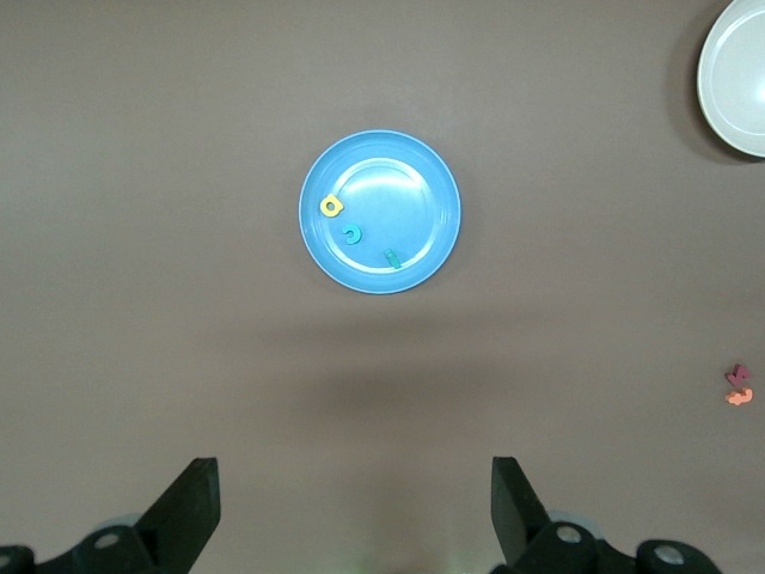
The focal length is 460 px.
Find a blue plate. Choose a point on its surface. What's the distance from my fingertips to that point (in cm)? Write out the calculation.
Where the fingertips would meet: pixel (357, 467), depth ≈ 16.4 cm
Blue plate: pixel (378, 208), depth ≈ 58.3 cm
Ahead = object depth − fingertip depth = 58.3 − 16.4 = 41.9 cm
Right of the fingertips ≈ 0.0 cm
Down from the fingertips ≈ -16.7 cm
Distance = √(ahead² + right² + down²) = √(41.9² + 0.0² + (-16.7)²) = 45.1 cm
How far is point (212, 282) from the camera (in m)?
0.61
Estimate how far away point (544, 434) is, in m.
0.63
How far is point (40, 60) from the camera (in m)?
0.57
